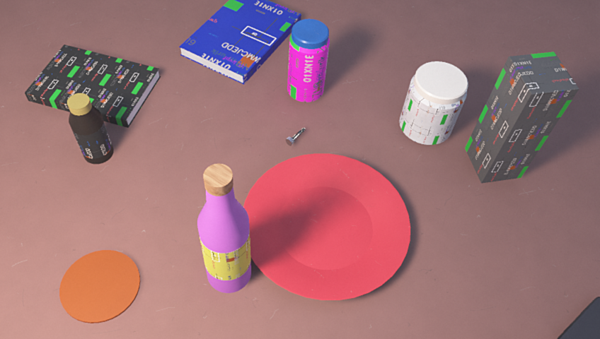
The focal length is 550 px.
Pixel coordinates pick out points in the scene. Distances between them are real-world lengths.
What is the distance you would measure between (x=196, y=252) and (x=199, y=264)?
0.019 meters

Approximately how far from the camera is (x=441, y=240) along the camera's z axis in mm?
806

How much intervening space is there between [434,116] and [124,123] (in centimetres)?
49.1

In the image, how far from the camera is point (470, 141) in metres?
0.886

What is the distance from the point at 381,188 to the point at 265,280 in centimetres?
22.4

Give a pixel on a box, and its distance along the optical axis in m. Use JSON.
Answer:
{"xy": [519, 115], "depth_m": 0.740}

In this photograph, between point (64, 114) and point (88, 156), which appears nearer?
point (88, 156)

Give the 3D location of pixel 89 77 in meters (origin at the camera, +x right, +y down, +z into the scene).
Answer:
(-0.354, -0.155, 0.932)

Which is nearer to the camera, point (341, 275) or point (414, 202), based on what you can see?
point (341, 275)

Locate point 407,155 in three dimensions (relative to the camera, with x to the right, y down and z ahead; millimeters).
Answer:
(173, -22, 895)

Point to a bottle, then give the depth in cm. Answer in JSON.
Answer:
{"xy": [89, 129], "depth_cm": 79.0}

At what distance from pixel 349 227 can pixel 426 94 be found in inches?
9.05

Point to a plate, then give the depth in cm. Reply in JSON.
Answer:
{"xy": [327, 227], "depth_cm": 80.5}

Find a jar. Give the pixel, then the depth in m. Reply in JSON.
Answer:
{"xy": [433, 102], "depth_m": 0.834}

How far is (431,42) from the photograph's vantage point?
1.059m

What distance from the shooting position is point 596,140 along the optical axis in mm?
935

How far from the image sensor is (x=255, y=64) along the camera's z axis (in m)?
0.972

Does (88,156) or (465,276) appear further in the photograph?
(88,156)

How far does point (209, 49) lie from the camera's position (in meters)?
0.988

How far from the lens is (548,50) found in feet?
3.492

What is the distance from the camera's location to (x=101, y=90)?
917 millimetres
